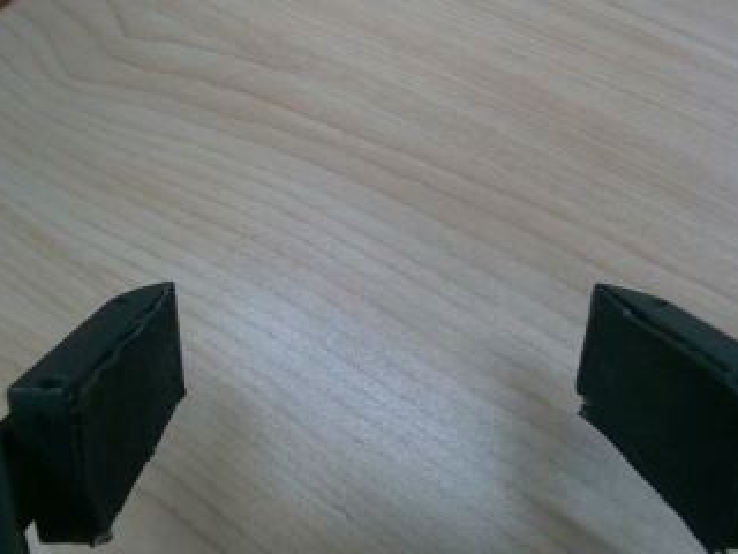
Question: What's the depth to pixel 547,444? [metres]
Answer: About 0.116 m

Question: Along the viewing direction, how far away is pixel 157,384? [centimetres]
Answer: About 8.2 cm

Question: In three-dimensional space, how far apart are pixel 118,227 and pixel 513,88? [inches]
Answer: About 5.0 in

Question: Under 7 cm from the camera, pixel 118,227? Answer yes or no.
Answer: No

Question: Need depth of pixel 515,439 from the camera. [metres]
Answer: About 0.117 m

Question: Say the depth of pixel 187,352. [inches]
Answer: About 4.9 in

